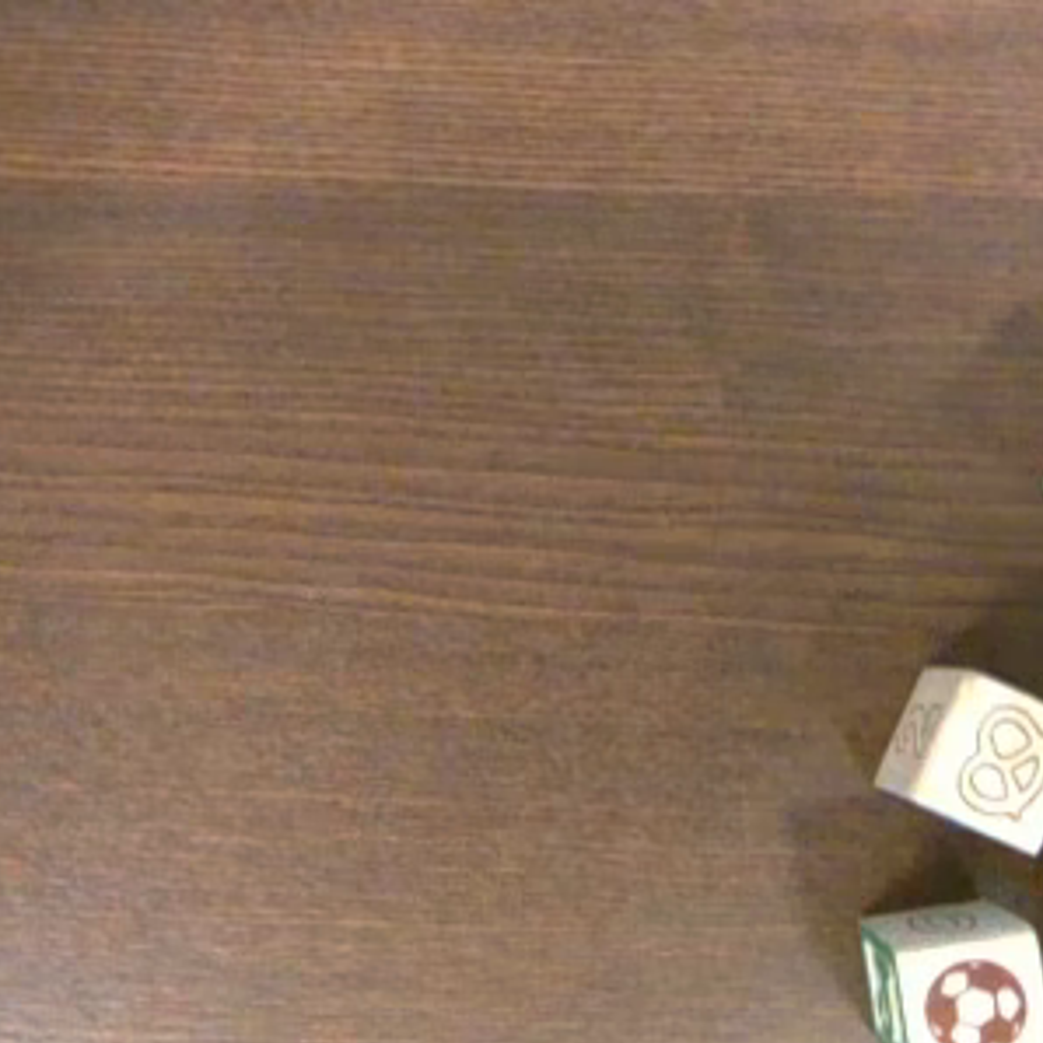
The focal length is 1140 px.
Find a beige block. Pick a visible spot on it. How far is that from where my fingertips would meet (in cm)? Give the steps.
Where the fingertips would meet: at (516, 1036), depth ≈ 9.5 cm
Beige block: at (981, 757), depth ≈ 24.0 cm
Ahead = object depth - fingertip depth = 24.0 - 9.5 = 14.5 cm
Right of the fingertips ≈ 9.7 cm
Down from the fingertips ≈ -0.8 cm
Total distance = √(ahead² + right² + down²) = √(14.5² + 9.7² + (-0.8)²) = 17.5 cm
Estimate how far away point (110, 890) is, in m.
0.274
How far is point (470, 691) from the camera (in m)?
0.274
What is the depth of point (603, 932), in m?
0.272
